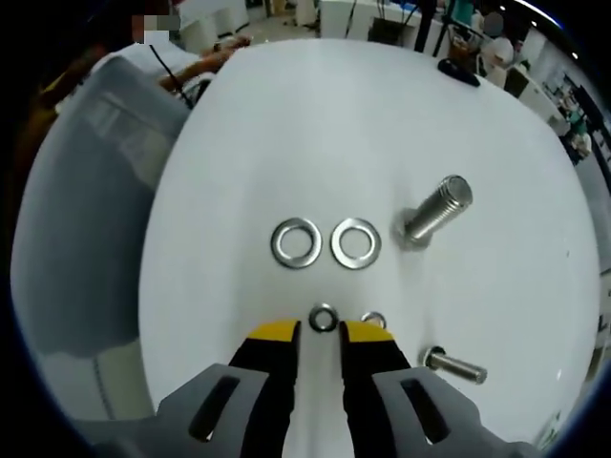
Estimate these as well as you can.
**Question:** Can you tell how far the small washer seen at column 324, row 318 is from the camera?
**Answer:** 0.123 m

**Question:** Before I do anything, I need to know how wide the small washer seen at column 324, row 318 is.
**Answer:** 0.019 m

